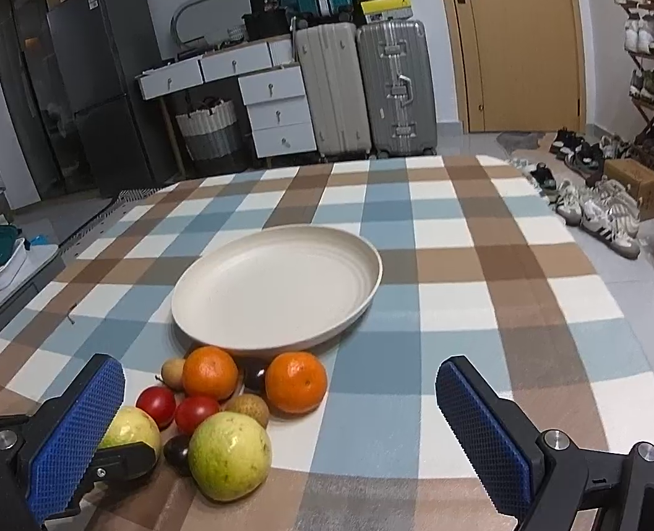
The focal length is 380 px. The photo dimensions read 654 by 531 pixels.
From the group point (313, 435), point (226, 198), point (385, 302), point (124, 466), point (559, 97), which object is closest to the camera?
point (124, 466)

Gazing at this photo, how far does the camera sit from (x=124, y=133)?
2207 mm

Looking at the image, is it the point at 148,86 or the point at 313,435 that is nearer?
the point at 313,435

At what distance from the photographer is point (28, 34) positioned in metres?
1.930

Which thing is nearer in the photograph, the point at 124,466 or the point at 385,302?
the point at 124,466

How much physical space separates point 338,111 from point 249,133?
63.1 centimetres

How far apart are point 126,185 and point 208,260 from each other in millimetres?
2503

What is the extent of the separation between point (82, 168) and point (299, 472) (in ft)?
10.995

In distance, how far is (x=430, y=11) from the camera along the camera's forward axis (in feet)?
6.787

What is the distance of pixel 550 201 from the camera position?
1327 mm

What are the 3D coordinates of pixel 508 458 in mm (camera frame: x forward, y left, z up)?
(72, -43, -44)

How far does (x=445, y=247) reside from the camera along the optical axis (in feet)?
1.343

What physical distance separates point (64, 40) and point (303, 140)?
1.892 metres

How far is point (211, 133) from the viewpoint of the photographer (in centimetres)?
213.6

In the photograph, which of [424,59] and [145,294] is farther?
[424,59]

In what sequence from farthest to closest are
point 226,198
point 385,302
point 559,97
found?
point 559,97 → point 226,198 → point 385,302

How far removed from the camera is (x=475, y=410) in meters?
0.092

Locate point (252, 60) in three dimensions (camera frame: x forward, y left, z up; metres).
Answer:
(1.879, 0.390, 1.150)

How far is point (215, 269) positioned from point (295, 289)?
0.323 feet

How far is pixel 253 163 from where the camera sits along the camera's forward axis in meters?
2.349

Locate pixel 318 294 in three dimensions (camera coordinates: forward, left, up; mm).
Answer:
(361, 7, -27)

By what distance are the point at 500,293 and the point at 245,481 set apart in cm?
27.3

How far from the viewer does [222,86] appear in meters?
2.191
